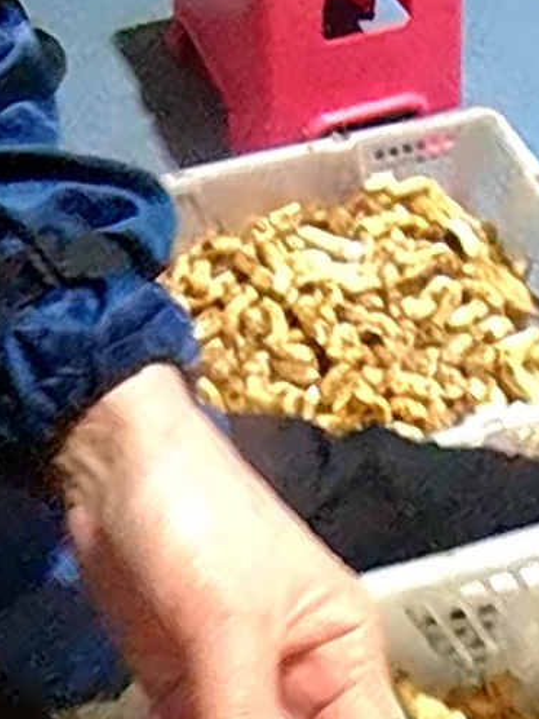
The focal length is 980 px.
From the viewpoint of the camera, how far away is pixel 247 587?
253mm

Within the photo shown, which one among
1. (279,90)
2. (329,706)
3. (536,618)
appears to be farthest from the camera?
(279,90)

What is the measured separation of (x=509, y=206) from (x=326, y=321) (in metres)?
0.208

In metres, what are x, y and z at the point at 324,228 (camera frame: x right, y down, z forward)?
(0.052, -0.122, 0.915)

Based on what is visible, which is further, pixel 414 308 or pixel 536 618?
pixel 414 308

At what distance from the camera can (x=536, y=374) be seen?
85.6 centimetres

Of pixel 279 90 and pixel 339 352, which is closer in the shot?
pixel 339 352

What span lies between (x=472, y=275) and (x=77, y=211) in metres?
0.622

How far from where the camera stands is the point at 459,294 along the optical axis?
2.882ft

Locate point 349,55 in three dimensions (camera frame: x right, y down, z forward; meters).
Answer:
(0.083, -0.316, 1.011)

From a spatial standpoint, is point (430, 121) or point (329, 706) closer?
point (329, 706)

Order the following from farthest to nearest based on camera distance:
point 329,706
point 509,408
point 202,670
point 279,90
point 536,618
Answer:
1. point 279,90
2. point 509,408
3. point 536,618
4. point 329,706
5. point 202,670

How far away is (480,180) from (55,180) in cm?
68.1

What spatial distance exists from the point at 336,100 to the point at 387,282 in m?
0.247

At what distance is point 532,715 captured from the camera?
532 millimetres

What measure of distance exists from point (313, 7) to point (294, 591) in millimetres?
806

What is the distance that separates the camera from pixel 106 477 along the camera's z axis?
0.278 meters

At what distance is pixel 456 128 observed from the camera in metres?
0.940

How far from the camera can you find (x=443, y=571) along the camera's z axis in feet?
1.490

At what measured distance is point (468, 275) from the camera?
0.889m

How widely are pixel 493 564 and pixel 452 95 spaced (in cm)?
73.0

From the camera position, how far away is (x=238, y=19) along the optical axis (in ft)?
3.626

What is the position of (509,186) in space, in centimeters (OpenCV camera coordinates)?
(22.2, -16.0, 90.2)
